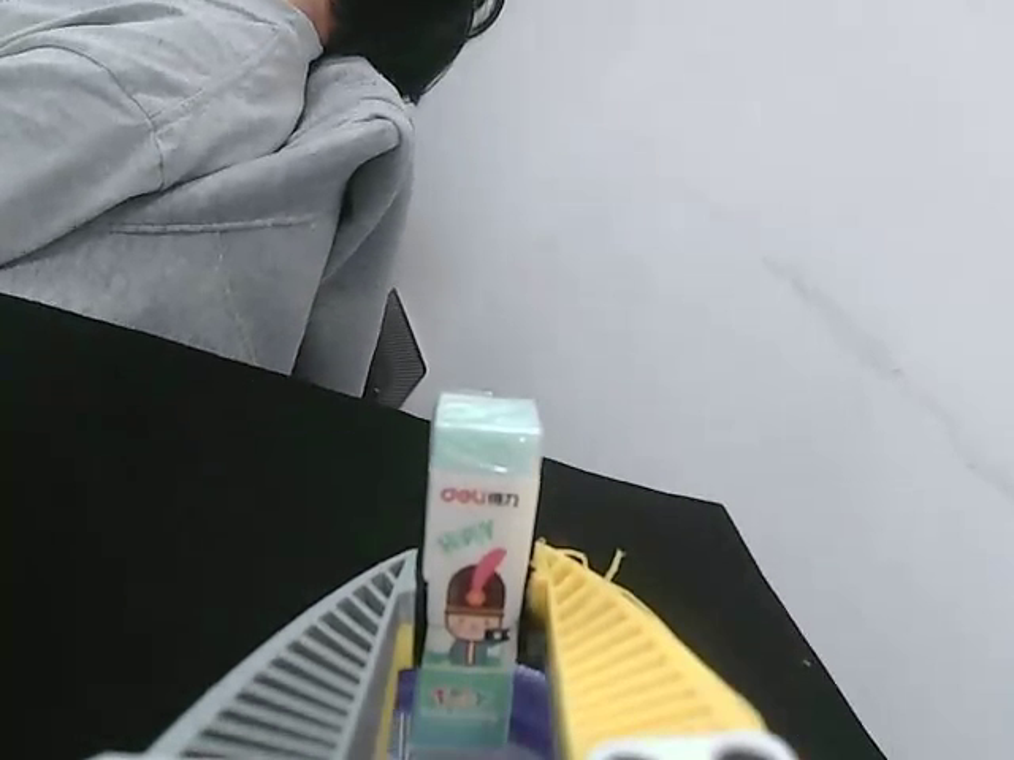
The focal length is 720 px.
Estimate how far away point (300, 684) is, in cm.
8.8
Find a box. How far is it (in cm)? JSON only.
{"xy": [479, 556], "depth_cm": 11.7}
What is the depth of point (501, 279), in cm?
103.2
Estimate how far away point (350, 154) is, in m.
0.506
